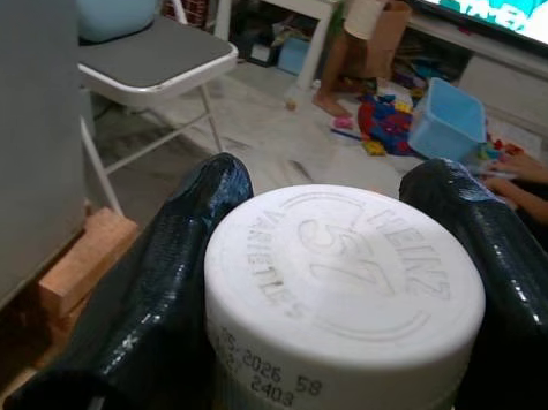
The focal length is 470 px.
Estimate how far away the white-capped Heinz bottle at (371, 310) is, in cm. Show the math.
Real span ≈ 3.5 cm
Endpoints: (205, 310), (485, 310)
Apparent span = 485 - 205 = 280 px
Distance from the camera = focal length * real span / apparent span = 470 * 3.5 / 280 = 5.9 cm
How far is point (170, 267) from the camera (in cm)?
6.1
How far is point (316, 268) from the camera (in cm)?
6.2
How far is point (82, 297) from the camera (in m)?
0.814
